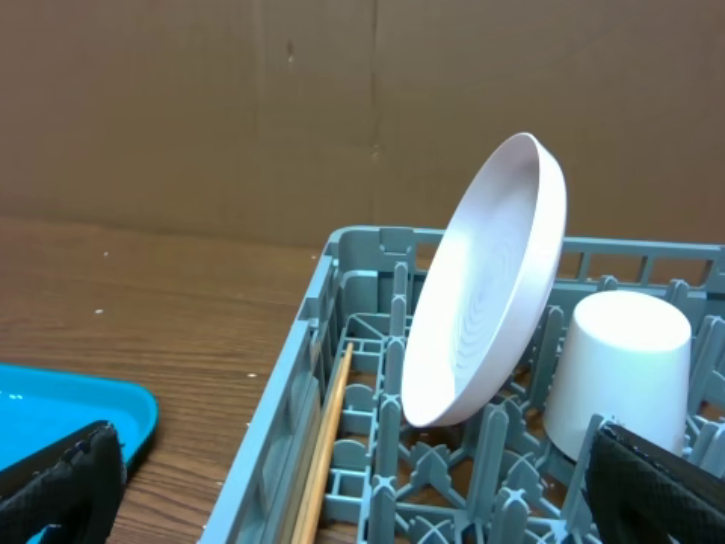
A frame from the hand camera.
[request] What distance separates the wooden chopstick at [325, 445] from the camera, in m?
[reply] 0.288
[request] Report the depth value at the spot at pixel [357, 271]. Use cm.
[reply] 44.4
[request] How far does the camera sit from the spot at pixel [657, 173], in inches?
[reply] 21.0
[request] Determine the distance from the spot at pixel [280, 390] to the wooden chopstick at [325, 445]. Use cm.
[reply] 7.3
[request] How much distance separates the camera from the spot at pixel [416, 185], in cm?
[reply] 59.8
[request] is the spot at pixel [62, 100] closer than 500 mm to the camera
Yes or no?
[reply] no
